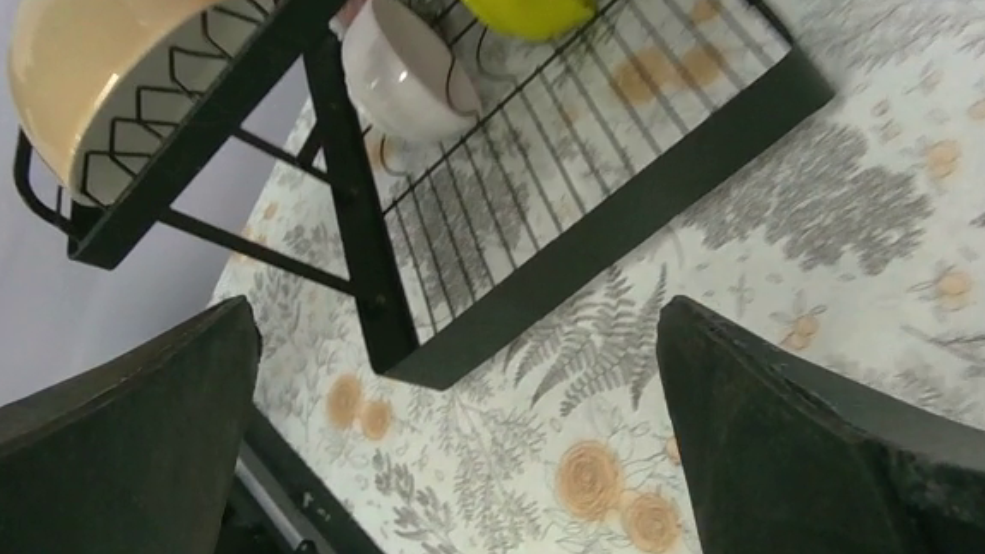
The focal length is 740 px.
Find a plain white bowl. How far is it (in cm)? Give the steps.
Position in the image: (413, 93)
Opposite edges: (356, 14), (447, 136)
Apparent size = √((447 - 356)² + (136 - 14)²) = 152 px
True size ≈ 9.8 cm
Depth = focal length · true size / apparent size = 740 · 9.8 / 152 = 47.7 cm
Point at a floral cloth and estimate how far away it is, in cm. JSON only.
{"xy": [939, 244], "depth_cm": 31.2}
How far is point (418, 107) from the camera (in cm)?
47.4
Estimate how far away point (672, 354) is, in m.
0.140
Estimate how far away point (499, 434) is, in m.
0.434
